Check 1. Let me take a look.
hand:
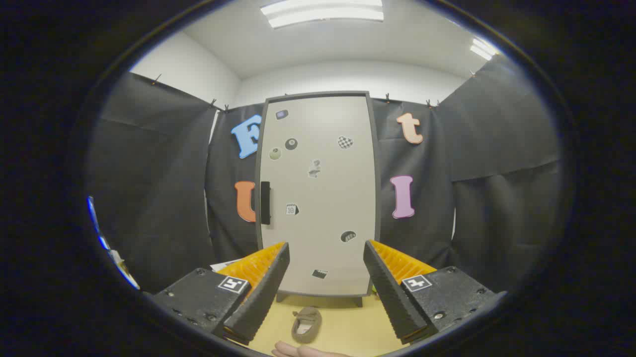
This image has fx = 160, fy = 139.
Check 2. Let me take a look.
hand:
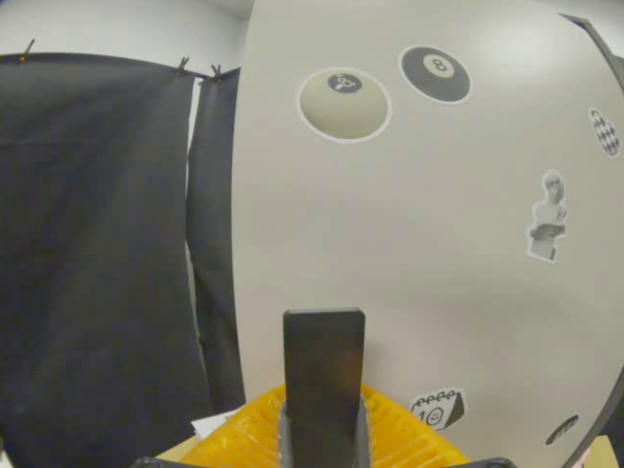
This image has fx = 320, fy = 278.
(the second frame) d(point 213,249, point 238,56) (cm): 197
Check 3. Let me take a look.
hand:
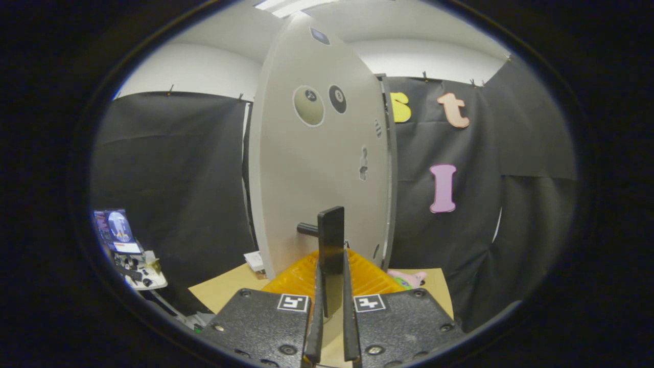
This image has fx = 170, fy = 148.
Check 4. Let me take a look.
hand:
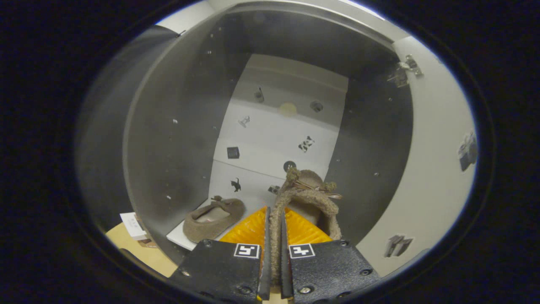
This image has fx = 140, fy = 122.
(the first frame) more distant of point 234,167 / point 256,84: point 256,84
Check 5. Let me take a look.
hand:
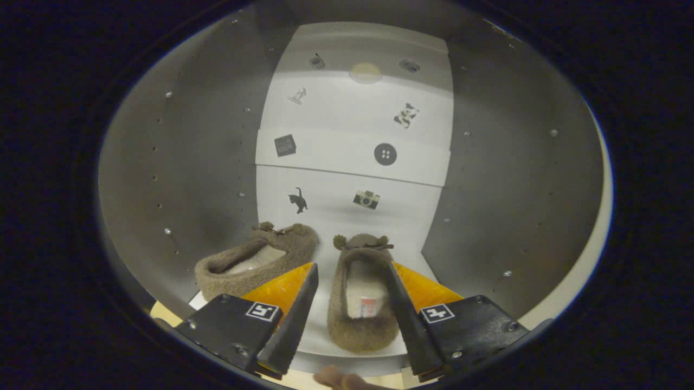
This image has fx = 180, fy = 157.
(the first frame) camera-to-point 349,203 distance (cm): 47
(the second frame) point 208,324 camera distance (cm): 120
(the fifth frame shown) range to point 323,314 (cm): 18
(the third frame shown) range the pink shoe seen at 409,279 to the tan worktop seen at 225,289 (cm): 88
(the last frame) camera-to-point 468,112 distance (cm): 20
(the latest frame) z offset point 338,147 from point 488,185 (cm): 11
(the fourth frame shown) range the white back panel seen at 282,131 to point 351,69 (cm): 33
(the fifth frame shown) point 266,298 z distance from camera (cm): 8
